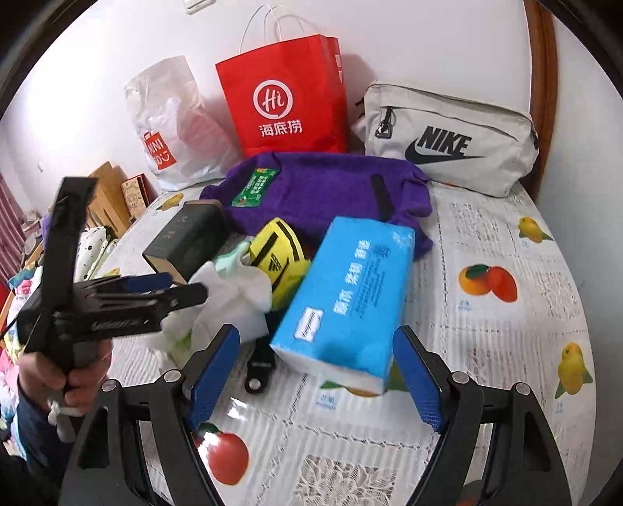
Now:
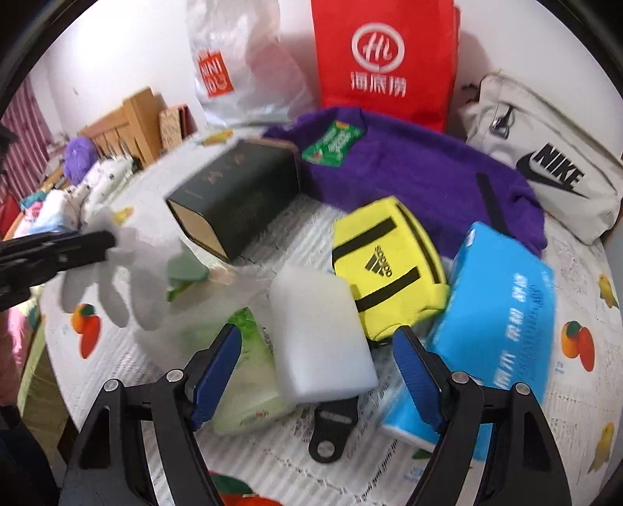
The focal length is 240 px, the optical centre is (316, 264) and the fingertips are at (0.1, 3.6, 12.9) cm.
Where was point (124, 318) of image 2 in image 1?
[131, 333]
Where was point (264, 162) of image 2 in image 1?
[201, 216]
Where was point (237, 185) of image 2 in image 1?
[185, 236]
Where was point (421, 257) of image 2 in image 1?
[291, 251]
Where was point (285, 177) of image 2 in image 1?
[217, 224]
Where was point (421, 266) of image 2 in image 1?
[290, 255]
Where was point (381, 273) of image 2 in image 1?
[276, 269]
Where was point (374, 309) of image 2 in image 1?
[275, 292]
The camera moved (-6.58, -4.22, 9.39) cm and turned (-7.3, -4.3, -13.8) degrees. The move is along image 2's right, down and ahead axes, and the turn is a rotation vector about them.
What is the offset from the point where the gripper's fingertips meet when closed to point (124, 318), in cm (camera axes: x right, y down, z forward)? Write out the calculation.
Same point in image 1: (131, 333)
Lens distortion: too large to triangulate
Depth ~ 12.6 cm
Right of the camera ~ -13.5 cm
Down from the camera ~ 3.8 cm
From the fingertips = (right, down, depth) - fingertips = (-13.5, 3.8, 12.6) - (0.1, 3.6, 12.9) = (-13.6, 0.2, -0.3) cm
Between the fingers? no
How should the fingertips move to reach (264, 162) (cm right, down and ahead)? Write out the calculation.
Same point in image 1: (201, 216)
Lens distortion: too large to triangulate
Depth ~ 19.8 cm
Right of the camera ~ -4.6 cm
Down from the camera ~ -9.2 cm
From the fingertips = (right, down, depth) - fingertips = (-4.6, -9.2, 19.8) - (0.1, 3.6, 12.9) = (-4.7, -12.8, 6.9) cm
Between the fingers? no
